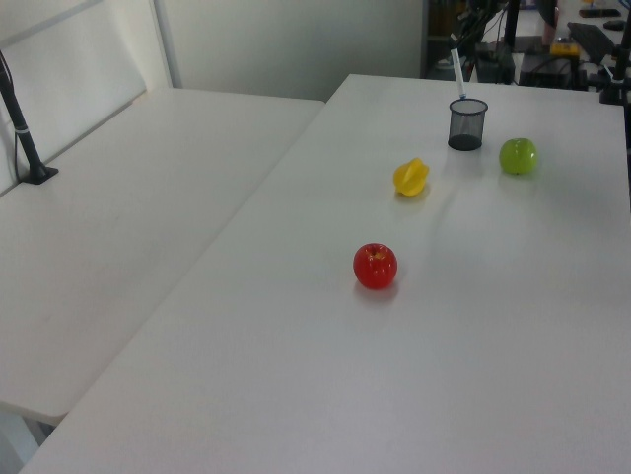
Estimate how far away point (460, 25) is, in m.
1.281
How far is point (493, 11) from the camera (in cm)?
126.1
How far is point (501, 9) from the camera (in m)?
1.264
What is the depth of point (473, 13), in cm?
127.2
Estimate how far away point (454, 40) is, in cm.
135.1
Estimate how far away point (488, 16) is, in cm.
130.4
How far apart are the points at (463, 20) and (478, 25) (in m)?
0.074
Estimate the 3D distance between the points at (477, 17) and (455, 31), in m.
0.055
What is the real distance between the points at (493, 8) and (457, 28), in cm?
8.1
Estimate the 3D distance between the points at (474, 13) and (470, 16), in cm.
1.0
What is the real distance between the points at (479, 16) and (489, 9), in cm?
3.4
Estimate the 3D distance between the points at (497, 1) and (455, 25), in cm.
9.6
